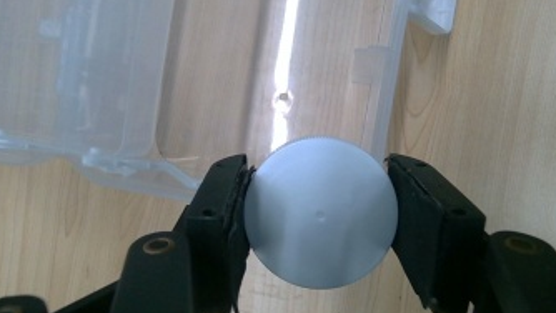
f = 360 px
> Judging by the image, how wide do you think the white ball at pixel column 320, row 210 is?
Approx. 1.5 inches.
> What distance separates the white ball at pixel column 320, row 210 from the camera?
Approx. 3.5 inches.
